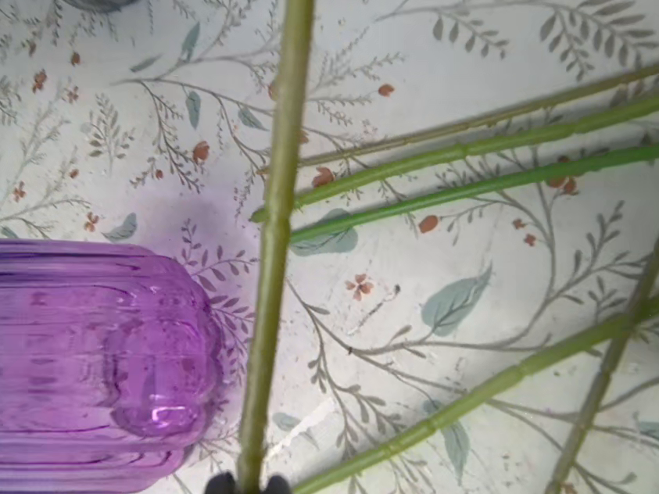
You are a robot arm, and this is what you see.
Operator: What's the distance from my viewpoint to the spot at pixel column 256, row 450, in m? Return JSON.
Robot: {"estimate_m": 0.116}
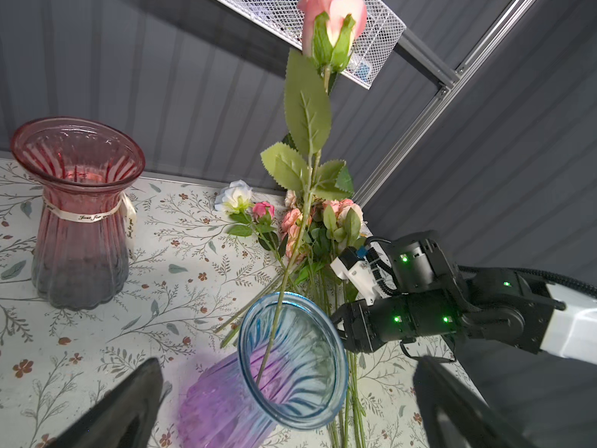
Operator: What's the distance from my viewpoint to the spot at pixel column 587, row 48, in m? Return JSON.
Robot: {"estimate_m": 0.569}
